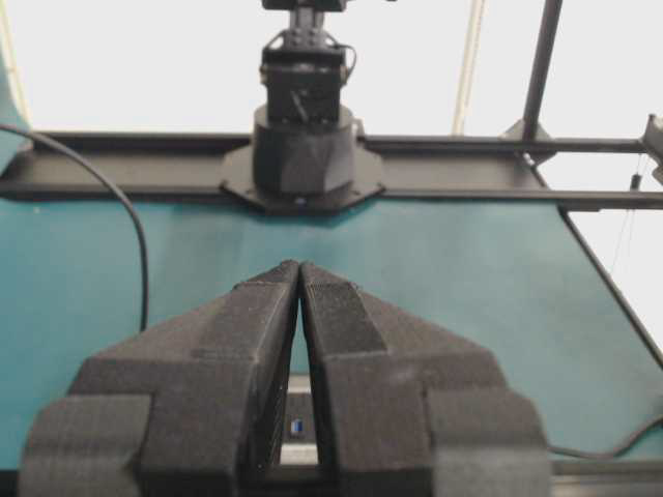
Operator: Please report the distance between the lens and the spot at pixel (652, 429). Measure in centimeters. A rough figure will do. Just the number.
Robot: 49
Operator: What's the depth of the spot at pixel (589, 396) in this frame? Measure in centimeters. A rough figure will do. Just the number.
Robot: 51
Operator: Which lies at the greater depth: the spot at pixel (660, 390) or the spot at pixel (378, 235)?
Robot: spot at pixel (378, 235)
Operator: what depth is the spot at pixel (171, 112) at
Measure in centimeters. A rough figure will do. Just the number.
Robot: 126
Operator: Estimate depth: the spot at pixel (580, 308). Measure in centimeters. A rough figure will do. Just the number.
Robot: 61
